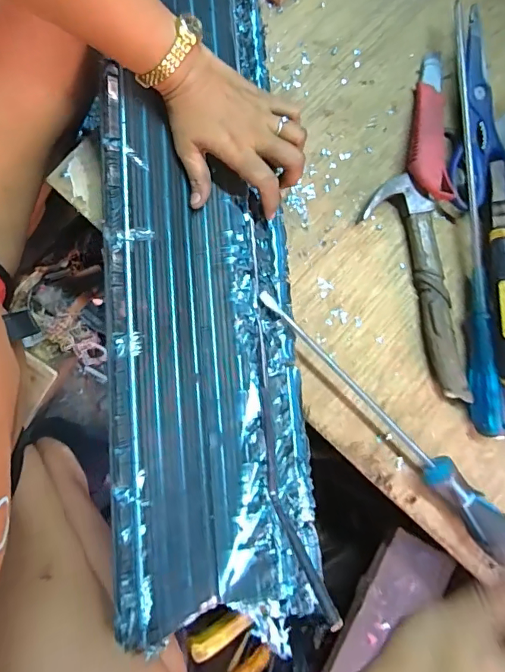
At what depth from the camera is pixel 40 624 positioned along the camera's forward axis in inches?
15.74

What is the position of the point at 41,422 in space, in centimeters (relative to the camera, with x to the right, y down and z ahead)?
(-31.8, 12.0, 69.4)

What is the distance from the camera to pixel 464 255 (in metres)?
0.453

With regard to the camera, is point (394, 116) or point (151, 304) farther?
point (394, 116)

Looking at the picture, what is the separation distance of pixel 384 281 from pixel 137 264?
9.13 inches

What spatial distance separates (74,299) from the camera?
26.59 inches

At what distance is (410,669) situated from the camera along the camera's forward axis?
32.7 cm

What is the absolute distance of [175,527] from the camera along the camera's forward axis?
39.1cm

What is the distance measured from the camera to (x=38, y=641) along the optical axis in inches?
15.51

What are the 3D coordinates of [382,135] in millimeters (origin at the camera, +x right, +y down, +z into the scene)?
(129, -203, 439)

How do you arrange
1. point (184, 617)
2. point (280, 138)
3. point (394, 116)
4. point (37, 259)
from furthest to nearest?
point (37, 259) → point (394, 116) → point (184, 617) → point (280, 138)

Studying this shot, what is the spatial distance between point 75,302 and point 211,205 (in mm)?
369

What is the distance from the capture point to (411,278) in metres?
0.447

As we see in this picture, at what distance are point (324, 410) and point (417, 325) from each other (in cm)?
11.6

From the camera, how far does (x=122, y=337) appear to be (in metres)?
0.356

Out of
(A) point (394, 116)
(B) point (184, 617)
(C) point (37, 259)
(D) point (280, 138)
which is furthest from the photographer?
(C) point (37, 259)

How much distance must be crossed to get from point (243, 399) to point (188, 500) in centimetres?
8.9

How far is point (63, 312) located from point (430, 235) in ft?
1.692

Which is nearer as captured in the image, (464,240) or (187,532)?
(187,532)

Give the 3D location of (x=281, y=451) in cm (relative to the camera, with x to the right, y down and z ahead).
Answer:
(2.1, 8.8, 42.0)

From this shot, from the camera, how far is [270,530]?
16.70 inches

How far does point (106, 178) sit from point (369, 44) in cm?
30.7
